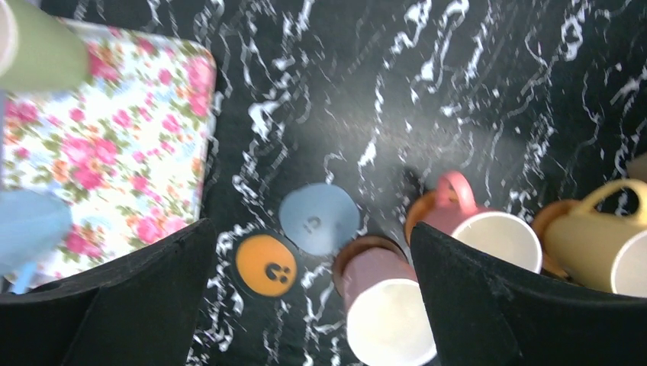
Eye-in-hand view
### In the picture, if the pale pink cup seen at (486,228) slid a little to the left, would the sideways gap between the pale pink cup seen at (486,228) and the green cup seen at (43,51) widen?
no

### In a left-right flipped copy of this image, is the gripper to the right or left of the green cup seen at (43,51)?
left

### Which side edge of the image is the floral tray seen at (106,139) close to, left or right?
left

